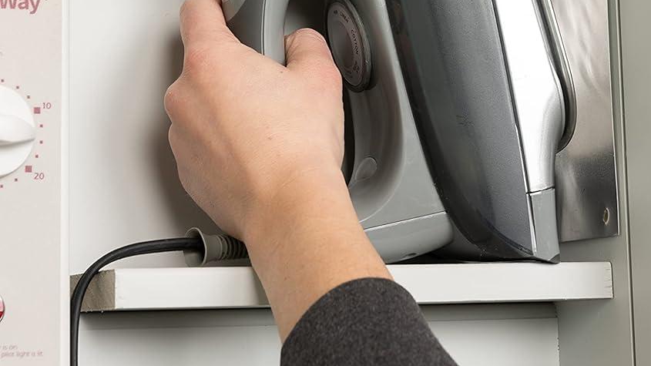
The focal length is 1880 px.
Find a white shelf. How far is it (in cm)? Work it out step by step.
Pixel: (407, 275)
Edge pixels: (88, 293), (611, 280)
Apparent size = √((611 − 88)² + (293 − 280)²) = 523 px
Physical size ≈ 24.7 cm
Distance from the camera = focal length × physical size / apparent size = 1880 × 24.7 / 523 = 88.8 cm
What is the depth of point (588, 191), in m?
0.945
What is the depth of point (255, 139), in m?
0.838
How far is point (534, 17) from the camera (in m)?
0.928
